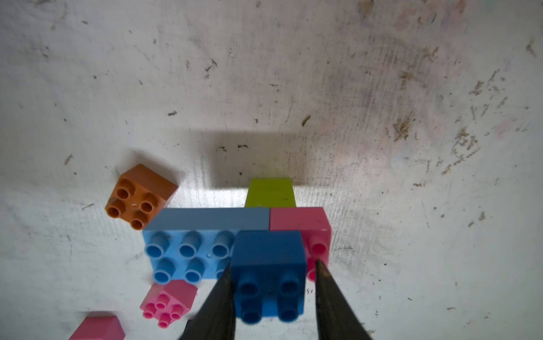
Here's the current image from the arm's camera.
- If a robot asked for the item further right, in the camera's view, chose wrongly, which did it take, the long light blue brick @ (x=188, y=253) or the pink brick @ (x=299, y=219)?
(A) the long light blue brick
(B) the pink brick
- A
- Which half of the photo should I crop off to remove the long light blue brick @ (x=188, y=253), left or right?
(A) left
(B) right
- A
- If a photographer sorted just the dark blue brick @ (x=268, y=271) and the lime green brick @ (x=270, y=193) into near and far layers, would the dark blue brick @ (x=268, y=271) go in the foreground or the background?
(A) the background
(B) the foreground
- B
